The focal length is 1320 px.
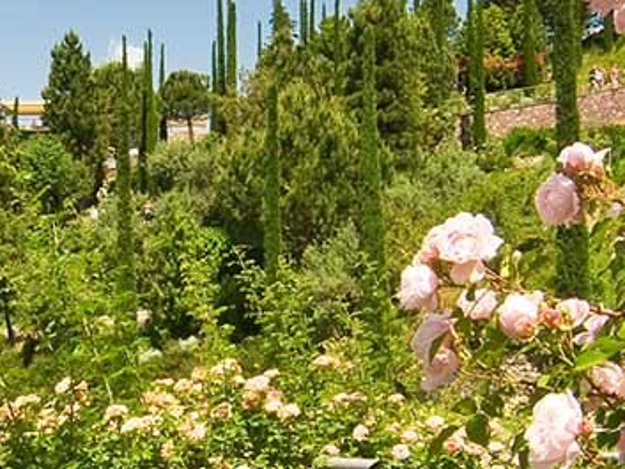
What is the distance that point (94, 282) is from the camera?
9181mm

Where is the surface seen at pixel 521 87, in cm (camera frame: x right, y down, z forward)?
(490, -355, 3261)

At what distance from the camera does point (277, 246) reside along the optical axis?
1994 centimetres

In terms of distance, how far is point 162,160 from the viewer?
85.6ft

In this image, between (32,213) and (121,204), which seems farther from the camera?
(121,204)

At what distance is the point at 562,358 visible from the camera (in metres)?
1.67

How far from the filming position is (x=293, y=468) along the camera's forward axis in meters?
5.26

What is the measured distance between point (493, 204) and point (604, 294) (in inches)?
629

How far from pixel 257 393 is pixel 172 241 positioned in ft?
35.5

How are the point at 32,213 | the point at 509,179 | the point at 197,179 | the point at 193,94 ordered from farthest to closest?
the point at 193,94, the point at 197,179, the point at 509,179, the point at 32,213

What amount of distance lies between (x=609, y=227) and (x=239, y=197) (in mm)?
19844

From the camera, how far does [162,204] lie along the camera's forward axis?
76.0ft

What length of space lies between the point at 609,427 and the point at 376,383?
8.09 meters

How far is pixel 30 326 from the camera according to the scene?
9665 millimetres

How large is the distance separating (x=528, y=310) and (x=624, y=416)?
0.16 meters

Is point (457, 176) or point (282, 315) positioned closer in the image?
point (282, 315)

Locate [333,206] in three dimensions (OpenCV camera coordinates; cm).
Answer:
(28, -44, 2052)

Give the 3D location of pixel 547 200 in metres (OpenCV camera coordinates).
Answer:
(0.30, -0.04, 1.77)

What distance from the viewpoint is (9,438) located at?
5.08 meters

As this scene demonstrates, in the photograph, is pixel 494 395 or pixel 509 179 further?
pixel 509 179

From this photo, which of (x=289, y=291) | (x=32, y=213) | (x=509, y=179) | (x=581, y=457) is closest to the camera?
(x=581, y=457)

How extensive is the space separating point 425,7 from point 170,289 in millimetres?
19786

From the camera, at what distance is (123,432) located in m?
5.35
